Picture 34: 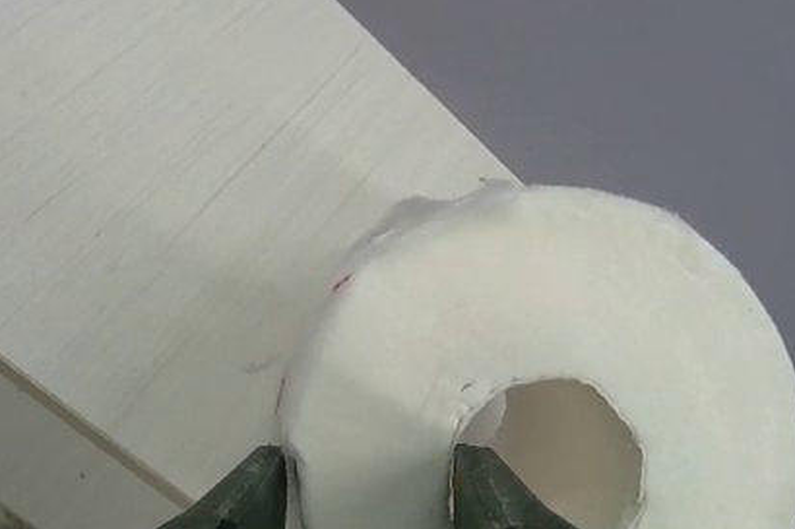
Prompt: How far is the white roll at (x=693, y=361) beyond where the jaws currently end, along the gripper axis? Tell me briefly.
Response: Estimated 1.1 centimeters.

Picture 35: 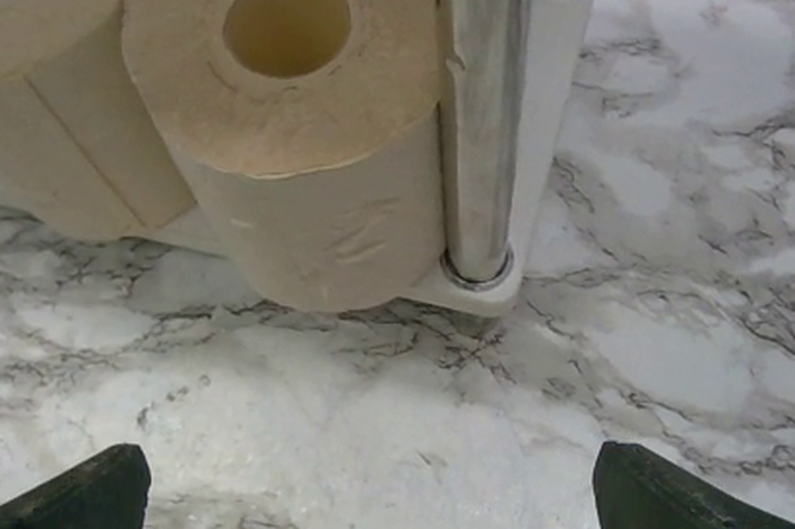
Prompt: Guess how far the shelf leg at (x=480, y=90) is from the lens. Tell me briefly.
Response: 20.6 centimeters, roughly.

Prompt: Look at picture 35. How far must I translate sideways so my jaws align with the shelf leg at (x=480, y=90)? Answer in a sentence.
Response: That's 2.9 centimeters to the right.

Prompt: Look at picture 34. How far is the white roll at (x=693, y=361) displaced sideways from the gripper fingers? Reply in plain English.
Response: Roughly 6.2 centimeters to the right for the white roll at (x=693, y=361).

